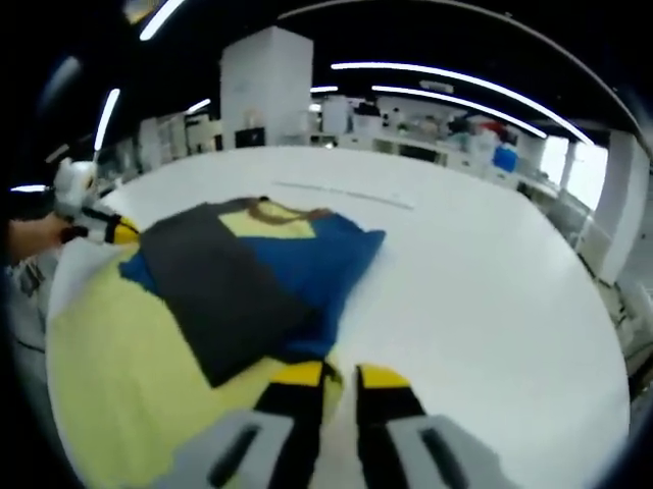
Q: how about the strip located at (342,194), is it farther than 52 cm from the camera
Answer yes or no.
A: No.
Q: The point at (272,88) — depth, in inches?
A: Close to 74.0 in.
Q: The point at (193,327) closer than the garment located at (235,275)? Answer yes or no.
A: Yes.
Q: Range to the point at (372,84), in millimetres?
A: The depth is 4423 mm.
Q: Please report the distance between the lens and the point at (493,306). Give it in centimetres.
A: About 16.3 cm.
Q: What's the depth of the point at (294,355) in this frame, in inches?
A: About 4.9 in from the camera.
